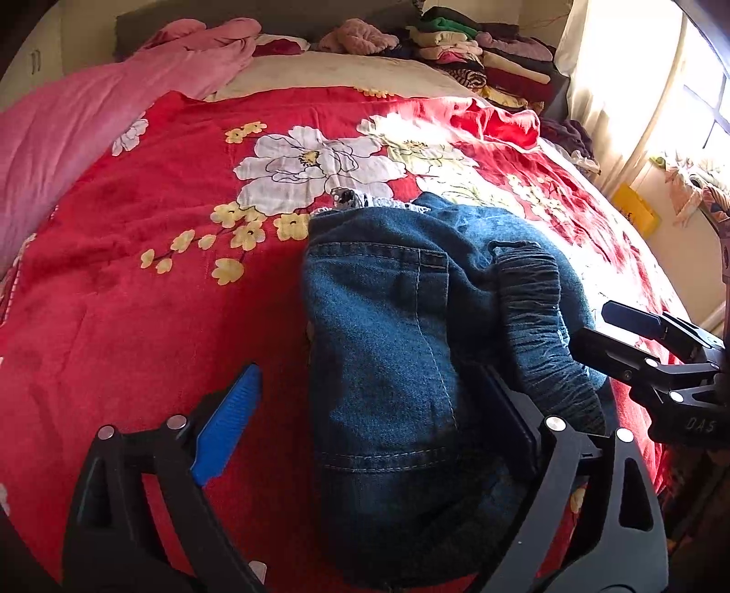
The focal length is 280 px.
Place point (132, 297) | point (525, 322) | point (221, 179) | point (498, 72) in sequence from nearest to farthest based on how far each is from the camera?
point (525, 322), point (132, 297), point (221, 179), point (498, 72)

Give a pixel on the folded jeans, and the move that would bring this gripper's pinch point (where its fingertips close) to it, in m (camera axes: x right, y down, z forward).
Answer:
(411, 356), offset (0.018, -0.010, -0.027)

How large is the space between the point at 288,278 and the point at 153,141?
365 mm

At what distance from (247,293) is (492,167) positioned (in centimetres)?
34.9

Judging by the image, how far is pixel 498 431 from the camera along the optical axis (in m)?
0.077

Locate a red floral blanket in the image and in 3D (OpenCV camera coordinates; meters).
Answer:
(137, 319), at (-0.148, 0.019, 0.139)

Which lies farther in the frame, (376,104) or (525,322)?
(376,104)

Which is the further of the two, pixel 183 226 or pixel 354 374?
pixel 183 226

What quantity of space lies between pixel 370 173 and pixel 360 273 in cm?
16.2

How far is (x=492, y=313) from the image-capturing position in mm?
117

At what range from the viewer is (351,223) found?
5.19 inches

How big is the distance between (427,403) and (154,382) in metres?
0.142

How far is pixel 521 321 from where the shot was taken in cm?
11.2

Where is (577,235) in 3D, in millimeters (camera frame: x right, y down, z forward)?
(258, -68, 263)

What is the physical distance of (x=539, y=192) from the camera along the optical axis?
320mm

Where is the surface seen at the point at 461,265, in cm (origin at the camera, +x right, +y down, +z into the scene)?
(4.7, -1.2, 13.0)

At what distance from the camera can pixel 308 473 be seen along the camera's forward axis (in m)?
0.108

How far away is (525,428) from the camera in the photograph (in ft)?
0.216

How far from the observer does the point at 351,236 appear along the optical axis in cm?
13.0

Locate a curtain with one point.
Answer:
(607, 82)
